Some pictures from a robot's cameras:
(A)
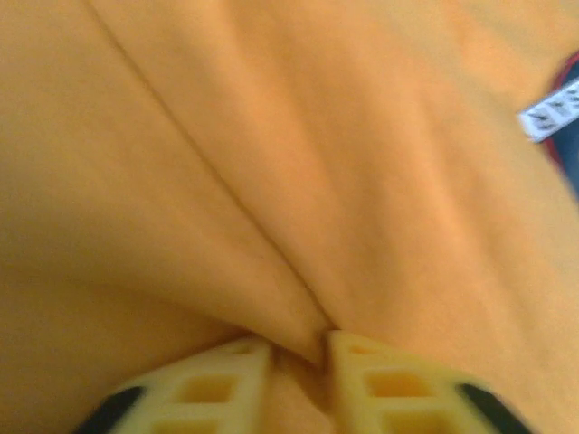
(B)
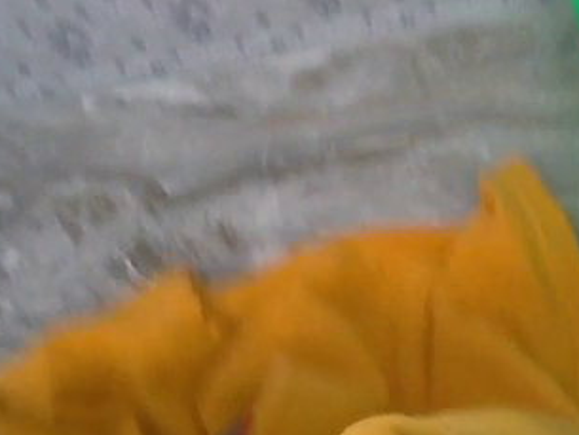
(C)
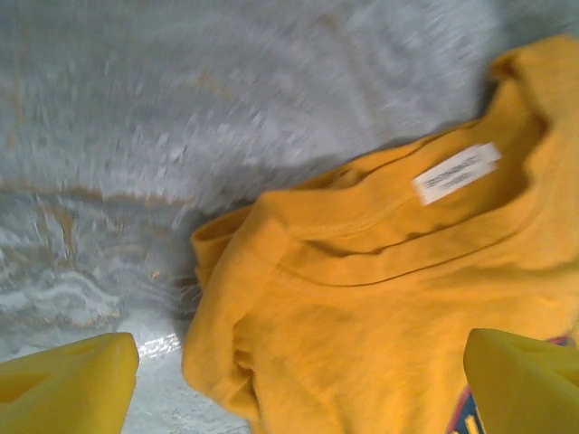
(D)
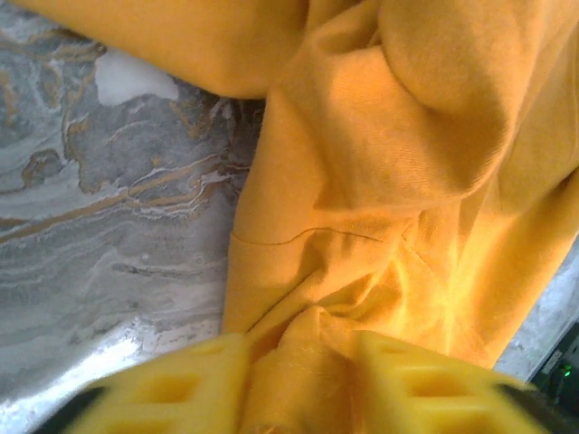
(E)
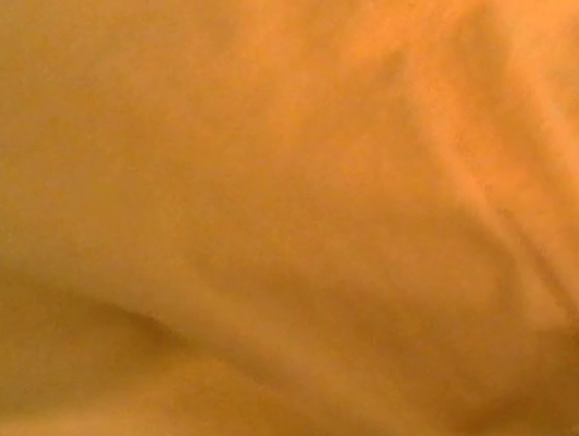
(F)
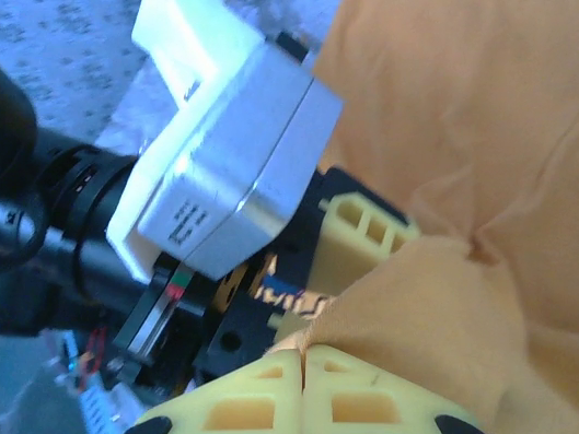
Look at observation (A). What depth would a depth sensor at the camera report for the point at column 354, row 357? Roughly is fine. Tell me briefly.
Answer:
About 7 cm.
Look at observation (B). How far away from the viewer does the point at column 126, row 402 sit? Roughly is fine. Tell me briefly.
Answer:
I'd estimate 44 cm.
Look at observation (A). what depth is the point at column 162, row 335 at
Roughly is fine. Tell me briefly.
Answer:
8 cm from the camera.
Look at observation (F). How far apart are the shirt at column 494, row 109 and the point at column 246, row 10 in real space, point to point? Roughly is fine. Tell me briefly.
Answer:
Just about 34 cm.
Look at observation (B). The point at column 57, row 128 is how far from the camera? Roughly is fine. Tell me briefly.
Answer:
66 cm.
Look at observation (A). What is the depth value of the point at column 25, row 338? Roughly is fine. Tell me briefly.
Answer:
7 cm or so.
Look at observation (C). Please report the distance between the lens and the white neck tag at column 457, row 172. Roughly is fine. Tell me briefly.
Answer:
The camera is 19 cm from the white neck tag at column 457, row 172.
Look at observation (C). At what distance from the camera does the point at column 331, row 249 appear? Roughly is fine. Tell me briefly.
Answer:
Somewhere near 17 cm.
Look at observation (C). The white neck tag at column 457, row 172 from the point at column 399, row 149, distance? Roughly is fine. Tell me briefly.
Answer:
Roughly 4 cm in a straight line.
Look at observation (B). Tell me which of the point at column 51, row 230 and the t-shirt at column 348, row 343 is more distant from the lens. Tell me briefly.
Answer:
the point at column 51, row 230
